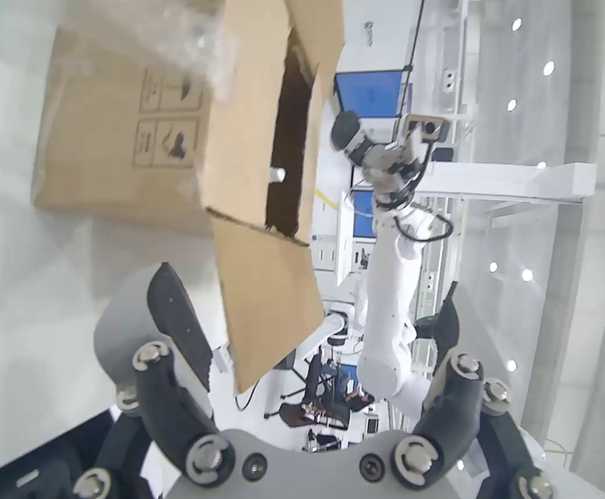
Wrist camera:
Tell me: the spot at 532,318 or the spot at 93,380, which is nearer the camera?
The spot at 93,380.
When you look at this picture and think about how far things are from the camera, which would you say is nearer, the spot at 542,253 or the spot at 311,55?
The spot at 311,55.
How far are the spot at 311,55 and the spot at 532,318 from each other?
809.1 cm.
depth of the spot at 411,236
49.8 cm.
